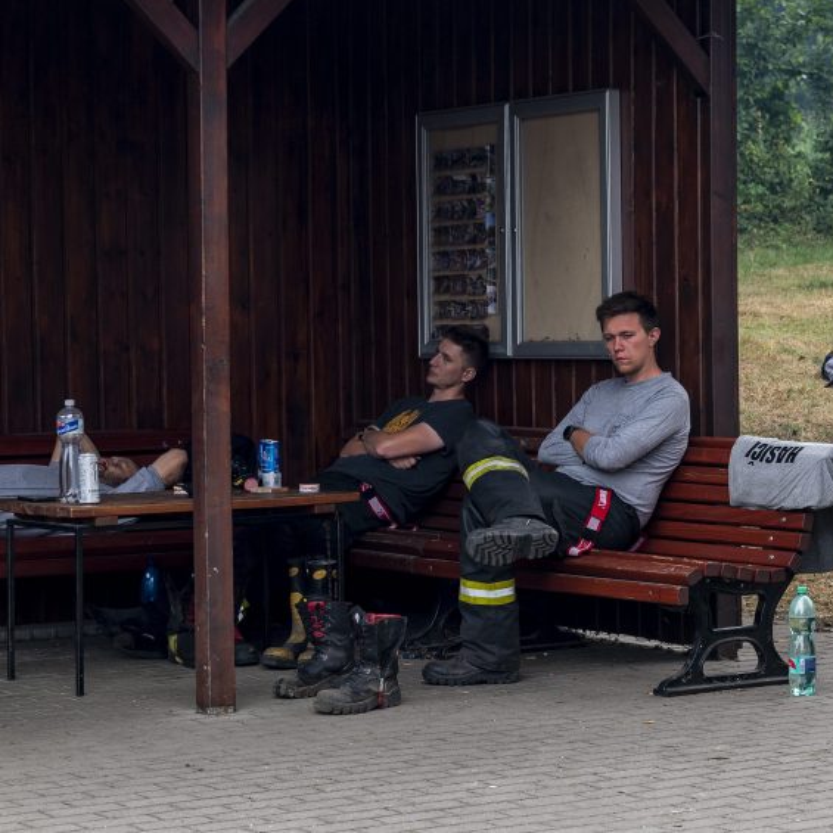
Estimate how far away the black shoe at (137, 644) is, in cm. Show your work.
Edges: (113, 645), (167, 647)
Real span parallel to the image plane ≈ 24.8 cm
Apparent span = √((167 − 113)² + (647 − 645)²) = 54 px
Focal length ≈ 3810 px
Distance from the camera = focal length × real span ÷ apparent span = 3810 × 24.8 ÷ 54 = 1749.8 cm
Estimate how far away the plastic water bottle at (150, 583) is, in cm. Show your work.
Edges: (151, 561), (150, 605)
Real span parallel to the image plane ≈ 20.1 cm
Apparent span = √((151 − 150)² + (605 − 561)²) = 44 px
Distance from the camera = focal length × real span ÷ apparent span = 3810 × 20.1 ÷ 44 = 1740.5 cm
